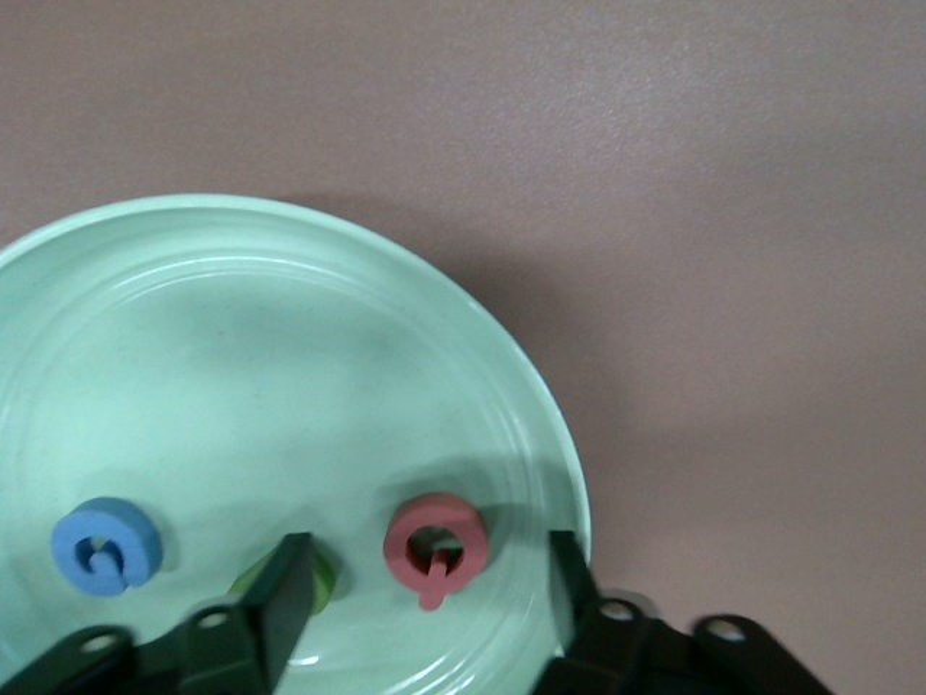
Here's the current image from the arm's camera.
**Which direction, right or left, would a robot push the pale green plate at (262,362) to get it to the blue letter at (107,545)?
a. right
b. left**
b

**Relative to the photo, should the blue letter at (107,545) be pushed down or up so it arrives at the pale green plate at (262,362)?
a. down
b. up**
b

